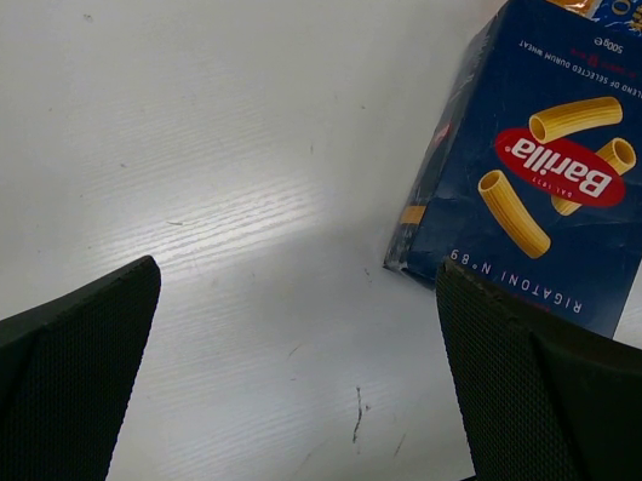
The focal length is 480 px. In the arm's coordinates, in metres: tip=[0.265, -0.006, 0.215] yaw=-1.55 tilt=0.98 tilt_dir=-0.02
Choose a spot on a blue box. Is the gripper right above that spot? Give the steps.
Blue box: at (589, 170)
Going straight down, the gripper lands at: (290, 259)
Offset right in the picture: about 0.186 m
Offset up in the picture: about 0.057 m
Picture right, in the arm's axes = (cos(yaw), sin(yaw)) = (cos(-1.55), sin(-1.55)) = (0.021, -1.000)
Picture up, in the arm's axes = (-sin(yaw), cos(yaw)) = (1.000, 0.021)
Move = offset right * picture right + offset up * picture up = 0.186 * (0.021, -1.000) + 0.057 * (1.000, 0.021) = (0.061, -0.185) m
Goal = tip + move = (0.265, -0.006) + (0.061, -0.185) = (0.326, -0.191) m
Distance to move = sqrt(0.061^2 + (-0.185)^2) = 0.195 m
Lined up (within 0.02 m)? 0.195 >= 0.02, so no
